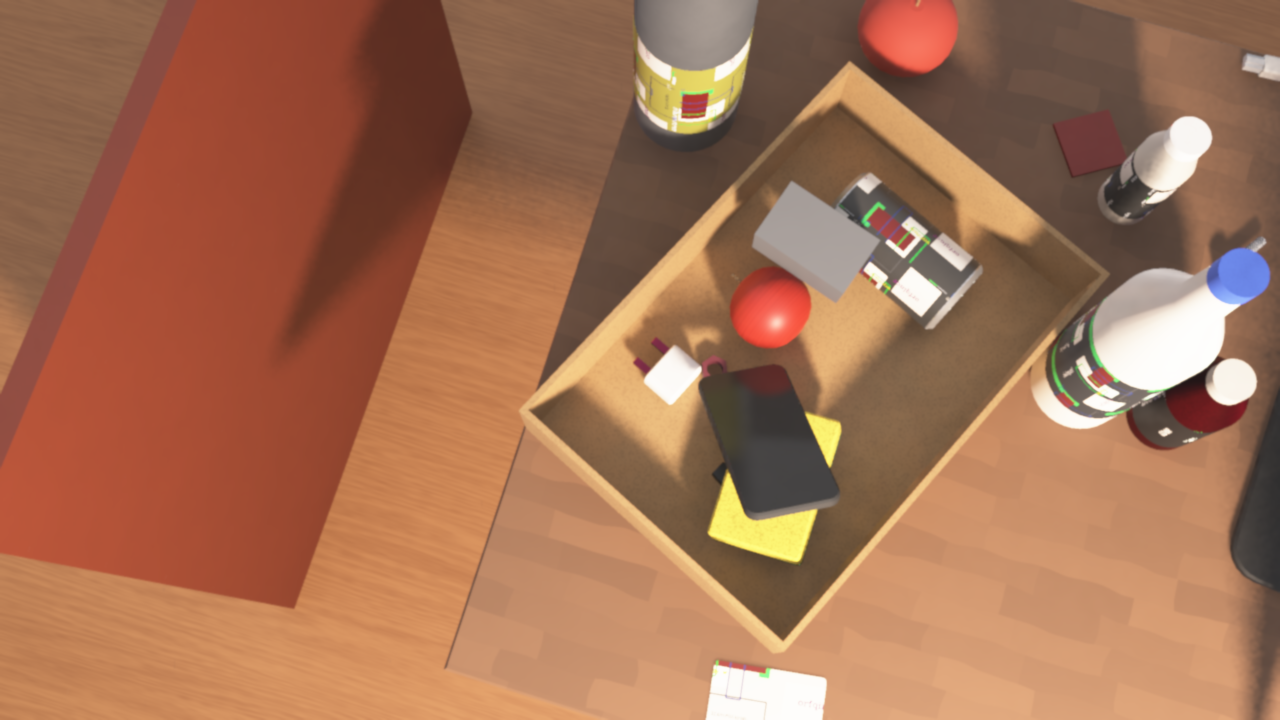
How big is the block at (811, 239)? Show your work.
Real size ≈ 7.7 cm
Opposite edges: (770, 212), (857, 271)
Size in pixels = √((857 - 770)² + (271 - 212)²) = 105 px
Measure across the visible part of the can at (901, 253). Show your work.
Real size ≈ 12.1 cm
Opposite edges: (837, 198), (957, 300)
Size in pixels = √((957 - 837)² + (300 - 198)²) = 157 px
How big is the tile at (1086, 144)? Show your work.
Real size ≈ 5.0 cm
Opposite edges: (1062, 152), (1117, 134)
Size in pixels = √((1117 - 1062)² + (152 - 134)²) = 58 px
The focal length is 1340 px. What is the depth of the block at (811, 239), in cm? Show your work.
Distance from the camera = focal length · real size / size in pixels = 1340 · 7.7 / 105 = 98.3 cm
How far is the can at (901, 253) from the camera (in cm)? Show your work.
Distance from the camera = focal length · real size / size in pixels = 1340 · 12.1 / 157 = 103.3 cm
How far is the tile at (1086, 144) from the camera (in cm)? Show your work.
Distance from the camera = focal length · real size / size in pixels = 1340 · 5.0 / 58 = 115.5 cm
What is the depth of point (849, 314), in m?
1.086
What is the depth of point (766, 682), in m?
1.022
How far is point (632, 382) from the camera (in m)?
1.072
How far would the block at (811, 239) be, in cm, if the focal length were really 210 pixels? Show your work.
Distance from the camera = focal length · real size / size in pixels = 210 · 7.7 / 105 = 15.4 cm
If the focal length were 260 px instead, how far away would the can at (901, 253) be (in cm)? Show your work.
Distance from the camera = focal length · real size / size in pixels = 260 · 12.1 / 157 = 20.0 cm
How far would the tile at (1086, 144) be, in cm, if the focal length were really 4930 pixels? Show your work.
Distance from the camera = focal length · real size / size in pixels = 4930 · 5.0 / 58 = 425.0 cm
